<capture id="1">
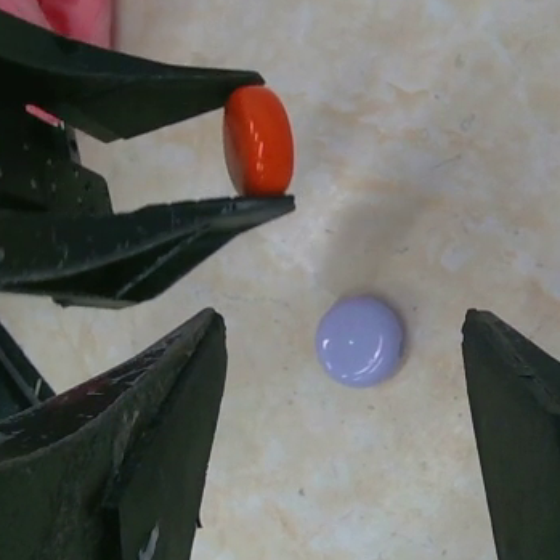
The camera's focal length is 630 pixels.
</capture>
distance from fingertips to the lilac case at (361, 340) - 0.193 meters.
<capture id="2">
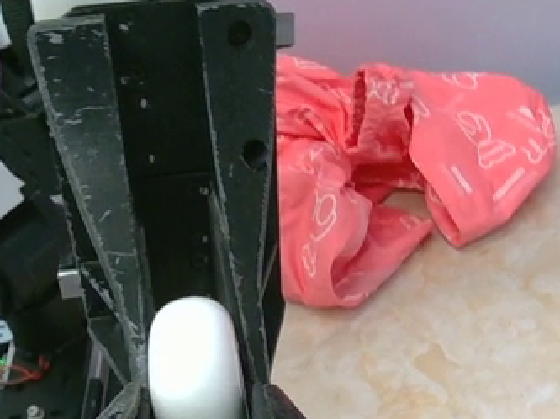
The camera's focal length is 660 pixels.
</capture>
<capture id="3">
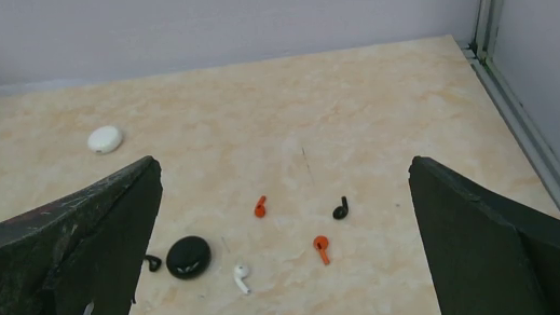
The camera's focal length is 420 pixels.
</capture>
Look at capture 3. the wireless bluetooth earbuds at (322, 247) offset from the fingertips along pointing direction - 0.097 meters.
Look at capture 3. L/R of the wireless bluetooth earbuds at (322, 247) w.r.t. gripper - Right.
